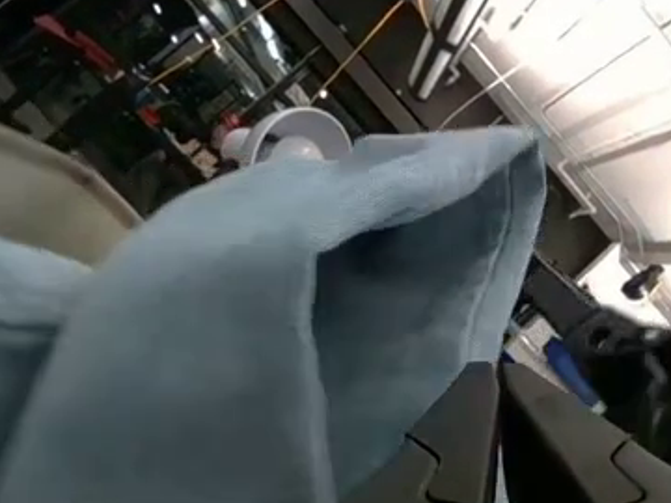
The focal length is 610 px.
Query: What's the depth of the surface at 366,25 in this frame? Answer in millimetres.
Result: Depth: 5100 millimetres.
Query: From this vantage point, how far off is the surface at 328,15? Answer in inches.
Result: Approximately 201.7 inches.
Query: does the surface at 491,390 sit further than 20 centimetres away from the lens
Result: no
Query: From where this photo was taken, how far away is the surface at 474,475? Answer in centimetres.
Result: Looks like 6.3 centimetres.
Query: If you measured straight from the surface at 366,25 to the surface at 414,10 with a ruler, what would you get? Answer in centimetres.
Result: Roughly 43.1 centimetres in a straight line.
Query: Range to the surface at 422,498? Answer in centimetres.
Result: 5.9 centimetres.
